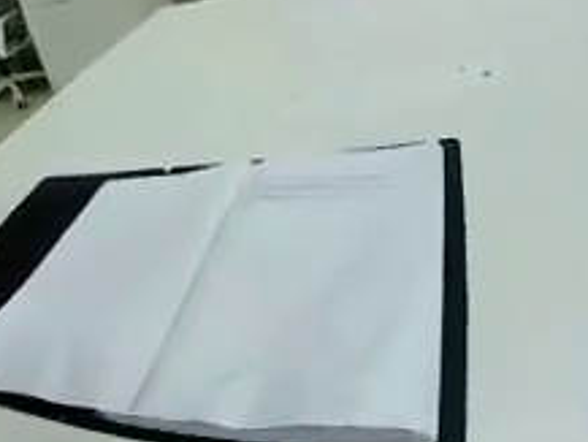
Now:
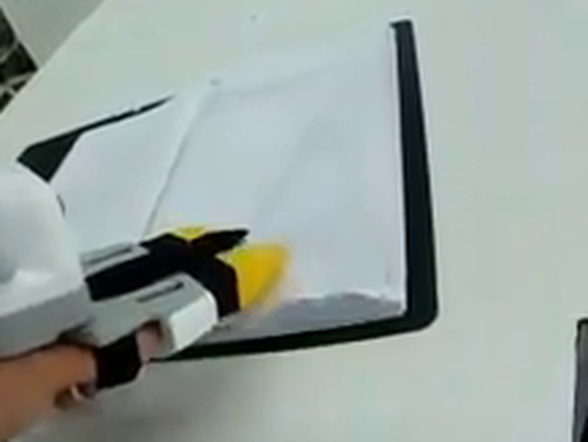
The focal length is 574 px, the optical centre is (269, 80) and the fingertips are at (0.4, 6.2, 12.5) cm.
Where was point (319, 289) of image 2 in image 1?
[356, 417]
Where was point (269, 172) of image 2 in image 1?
[312, 279]
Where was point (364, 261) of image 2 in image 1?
[401, 392]
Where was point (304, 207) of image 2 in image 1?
[343, 324]
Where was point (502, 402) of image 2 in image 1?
out of view
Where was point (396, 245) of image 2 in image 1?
[432, 376]
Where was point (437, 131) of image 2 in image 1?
[475, 261]
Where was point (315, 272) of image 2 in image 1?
[351, 397]
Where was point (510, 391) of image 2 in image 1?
out of view
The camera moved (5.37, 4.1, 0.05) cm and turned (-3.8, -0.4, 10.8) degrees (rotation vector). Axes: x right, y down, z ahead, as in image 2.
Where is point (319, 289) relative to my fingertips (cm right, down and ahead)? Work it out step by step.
In image 1: (356, 417)
Lens distortion: too large to triangulate
Depth by eye ≈ 27.8 cm
Right of the camera ≈ 2.5 cm
Down from the camera ≈ 10.7 cm
Offset = (right, down, depth) - fingertips = (2.5, 10.7, 27.8) - (0.4, 6.2, 12.5) = (2.1, 4.5, 15.3) cm
Would closing now pinch that exact spot? no
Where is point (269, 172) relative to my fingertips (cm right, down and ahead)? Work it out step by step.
In image 1: (312, 279)
Lens distortion: small
With the camera's turn undone = (312, 279) rotated by (3.8, 0.4, -10.8) degrees = (347, 226)
Shift in x = 347 - 269 = 78 px
Pixels from centre = 347 - 269 = 78 px
Depth = (focal length × move right - pixels from centre × move ahead) / shift = (574 × 5.37 - 78 × 0.05) / 78 = (3082.38 - 3.9) / 78 = 3078.48 / 78 = 39.5 cm
Right of the camera = (x - centre x) × depth / focal length = (269 - 269) × 39.5 / 574 = 0.0 cm
Down from the camera = (y - centre y) × depth / focal length = (172 - 80) × 39.5 / 574 = 6.3 cm
Offset = (right, down, depth) - fingertips = (0.0, 6.3, 39.5) - (0.4, 6.2, 12.5) = (-0.4, 0.1, 27.0) cm
Would closing now pinch that exact spot? no
